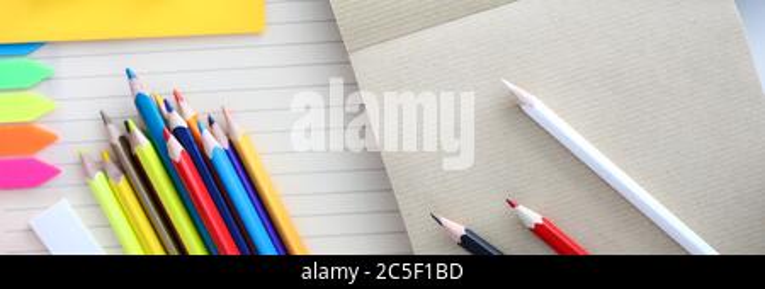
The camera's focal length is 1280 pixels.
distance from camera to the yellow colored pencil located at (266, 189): 499 mm.
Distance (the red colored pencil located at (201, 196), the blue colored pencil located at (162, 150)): 25 mm.
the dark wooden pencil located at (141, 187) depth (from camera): 500 mm.
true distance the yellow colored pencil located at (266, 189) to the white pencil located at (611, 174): 133 mm.
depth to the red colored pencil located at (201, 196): 495 mm.
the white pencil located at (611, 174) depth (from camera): 486 mm.
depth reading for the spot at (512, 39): 495 mm.
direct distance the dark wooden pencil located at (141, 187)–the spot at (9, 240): 60 mm.
